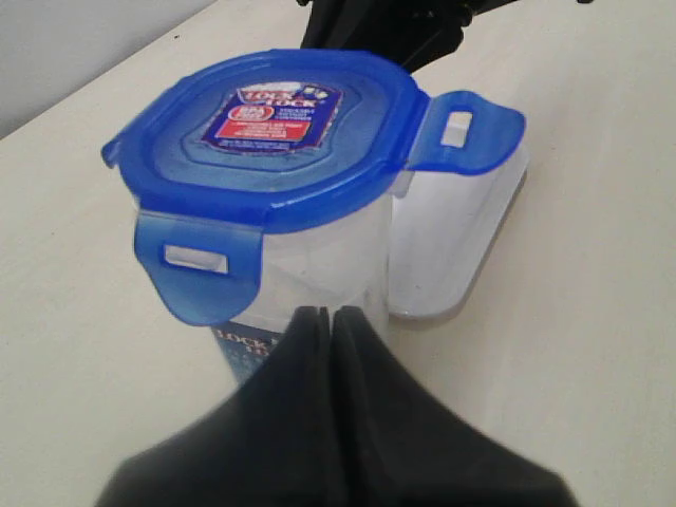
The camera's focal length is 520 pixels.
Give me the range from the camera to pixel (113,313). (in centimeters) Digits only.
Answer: 32.6
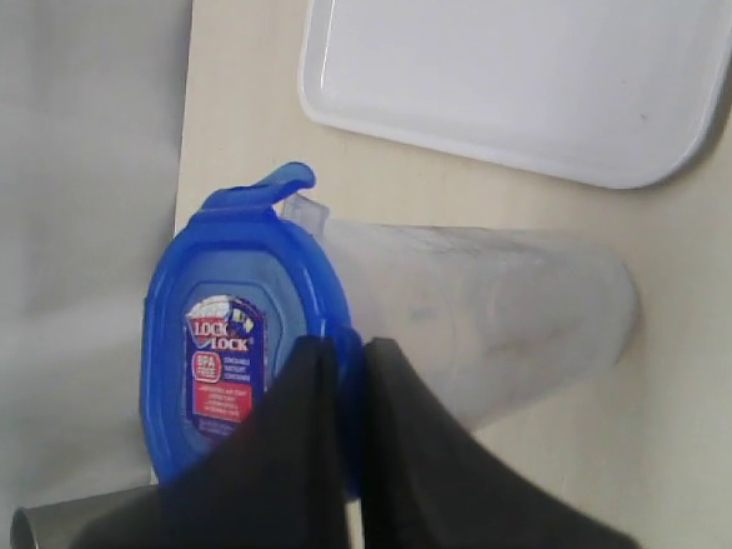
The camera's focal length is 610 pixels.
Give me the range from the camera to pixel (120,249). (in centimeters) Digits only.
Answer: 57.3
